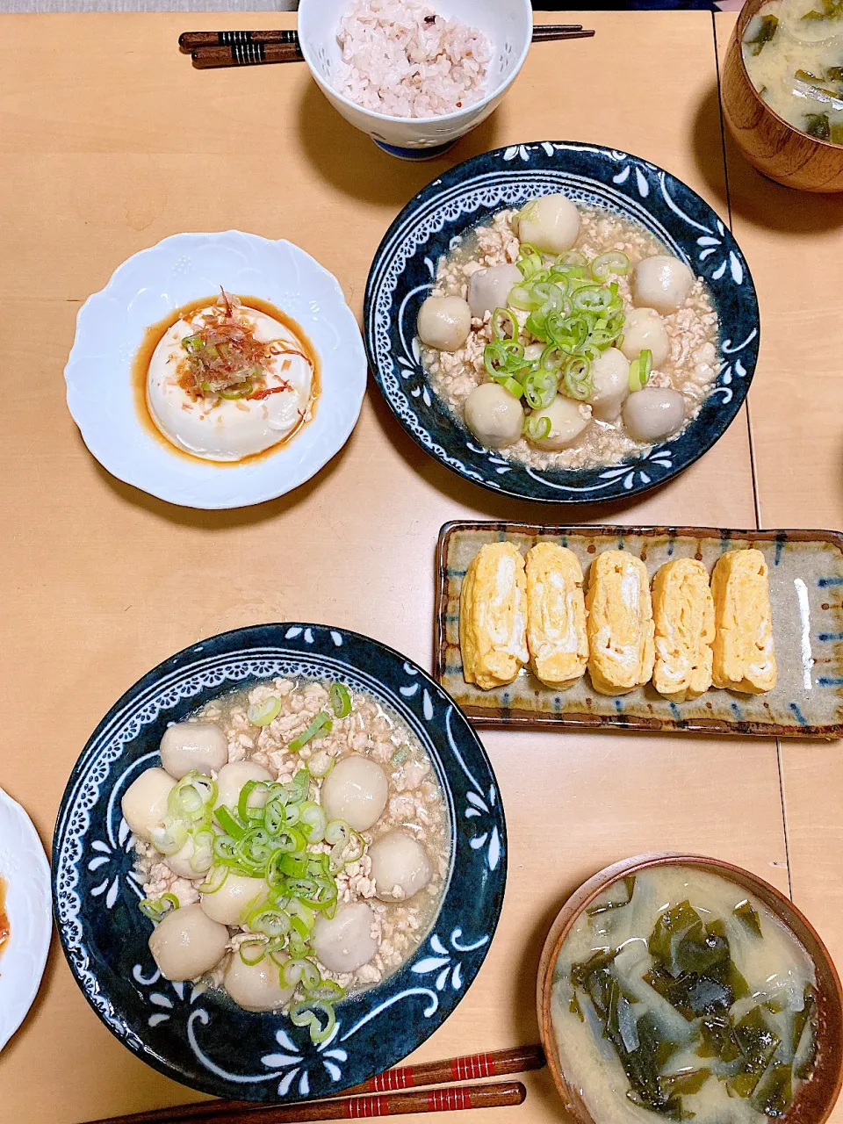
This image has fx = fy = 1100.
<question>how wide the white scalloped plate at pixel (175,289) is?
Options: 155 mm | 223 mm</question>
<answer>155 mm</answer>
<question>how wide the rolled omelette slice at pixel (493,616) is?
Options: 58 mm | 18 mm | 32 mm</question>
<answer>32 mm</answer>
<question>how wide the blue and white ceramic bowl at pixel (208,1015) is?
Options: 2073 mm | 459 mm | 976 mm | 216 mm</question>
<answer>216 mm</answer>
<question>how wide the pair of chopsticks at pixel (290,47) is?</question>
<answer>15 mm</answer>
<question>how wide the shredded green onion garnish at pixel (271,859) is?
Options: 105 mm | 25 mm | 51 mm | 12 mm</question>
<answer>105 mm</answer>
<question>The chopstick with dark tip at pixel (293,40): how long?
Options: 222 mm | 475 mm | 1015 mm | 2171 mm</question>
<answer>222 mm</answer>
